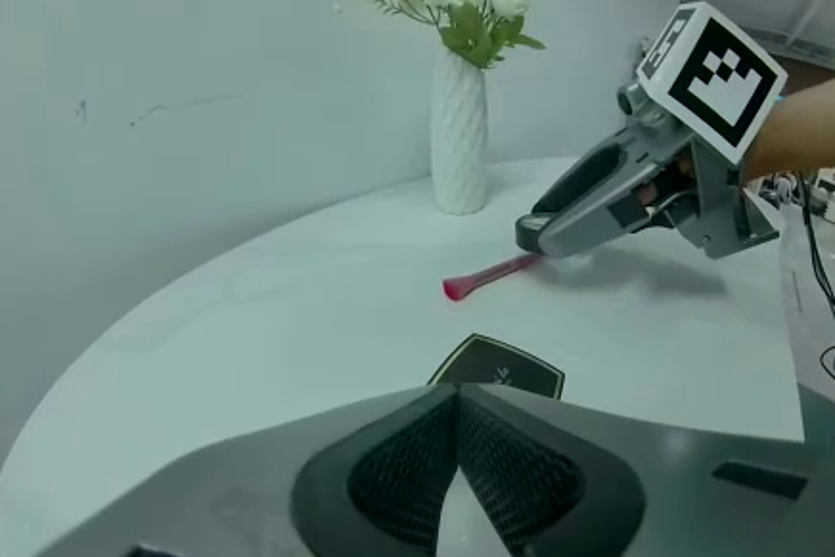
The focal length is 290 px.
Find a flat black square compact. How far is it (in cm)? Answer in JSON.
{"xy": [496, 372], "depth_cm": 15.2}
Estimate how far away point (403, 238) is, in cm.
32.4
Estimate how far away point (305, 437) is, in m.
0.07
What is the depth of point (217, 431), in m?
0.13
